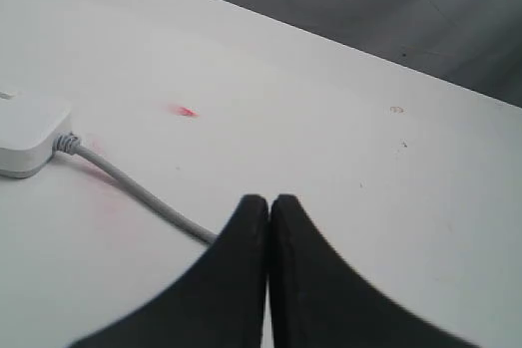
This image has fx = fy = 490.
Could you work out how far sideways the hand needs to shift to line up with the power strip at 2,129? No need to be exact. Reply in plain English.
178 millimeters to the left to line up with the power strip at 2,129.
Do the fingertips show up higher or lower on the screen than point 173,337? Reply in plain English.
In the 2D image, the fingertips appear higher than point 173,337.
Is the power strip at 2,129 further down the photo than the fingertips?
No.
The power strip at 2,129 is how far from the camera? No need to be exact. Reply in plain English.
It's roughly 341 millimeters from the lens.
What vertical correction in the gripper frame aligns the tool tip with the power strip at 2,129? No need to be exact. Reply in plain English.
For the arm to point straight at the power strip at 2,129, its up/down shift in the gripper's own frame is 53 millimeters down.
